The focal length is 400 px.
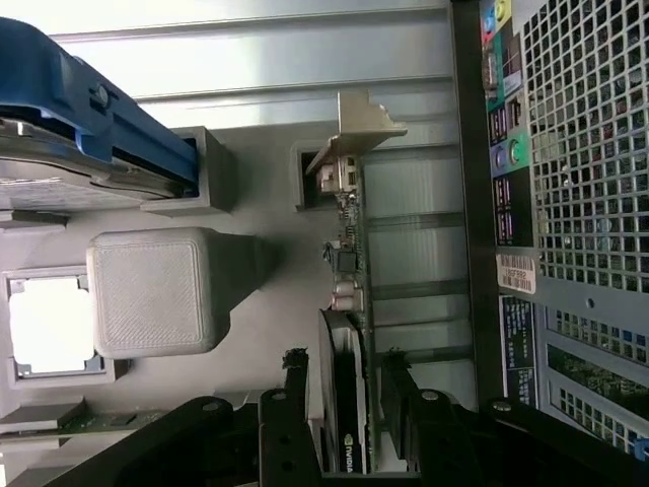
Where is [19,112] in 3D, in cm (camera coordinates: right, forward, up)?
(-6.2, 8.0, 2.8)

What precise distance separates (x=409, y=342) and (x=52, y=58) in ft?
0.69

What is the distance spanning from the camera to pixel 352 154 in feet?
0.47

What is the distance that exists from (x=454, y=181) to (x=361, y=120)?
0.14 meters

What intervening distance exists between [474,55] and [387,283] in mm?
133

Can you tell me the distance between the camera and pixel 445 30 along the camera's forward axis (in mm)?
230

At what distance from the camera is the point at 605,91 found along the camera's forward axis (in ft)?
0.43

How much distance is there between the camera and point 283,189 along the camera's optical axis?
0.23 metres

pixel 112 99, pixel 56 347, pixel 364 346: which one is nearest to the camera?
pixel 112 99

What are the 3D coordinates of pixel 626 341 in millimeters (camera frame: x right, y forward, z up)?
(105, 137, -32)

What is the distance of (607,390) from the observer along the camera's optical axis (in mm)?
159

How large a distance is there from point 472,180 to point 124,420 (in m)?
0.23

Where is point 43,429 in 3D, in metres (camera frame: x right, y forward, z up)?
(-0.147, 0.206, -0.095)

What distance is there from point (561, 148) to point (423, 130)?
89 mm

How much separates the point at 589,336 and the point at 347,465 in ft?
0.36

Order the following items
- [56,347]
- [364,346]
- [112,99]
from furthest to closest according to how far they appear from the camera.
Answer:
[56,347] → [364,346] → [112,99]

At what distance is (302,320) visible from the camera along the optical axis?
22.9 cm

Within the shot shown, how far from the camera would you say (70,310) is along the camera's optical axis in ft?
0.69

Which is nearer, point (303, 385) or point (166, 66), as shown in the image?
point (303, 385)

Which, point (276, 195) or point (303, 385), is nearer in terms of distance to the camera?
point (303, 385)

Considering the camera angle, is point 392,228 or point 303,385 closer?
point 303,385

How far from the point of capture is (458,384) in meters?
0.23

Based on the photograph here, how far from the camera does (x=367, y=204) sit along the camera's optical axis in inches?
9.19
